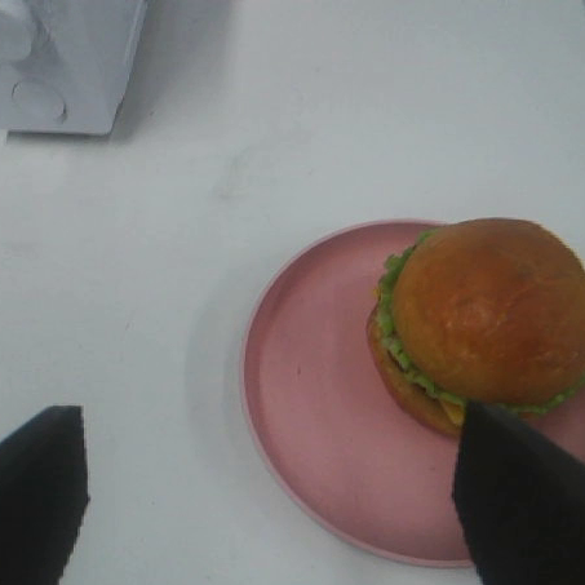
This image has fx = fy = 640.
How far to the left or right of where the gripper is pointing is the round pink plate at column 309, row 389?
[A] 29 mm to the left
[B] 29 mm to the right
B
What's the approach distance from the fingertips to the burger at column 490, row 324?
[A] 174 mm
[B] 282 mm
A
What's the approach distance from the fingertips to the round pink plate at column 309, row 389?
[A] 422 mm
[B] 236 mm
B
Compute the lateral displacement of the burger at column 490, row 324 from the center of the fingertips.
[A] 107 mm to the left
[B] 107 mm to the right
B
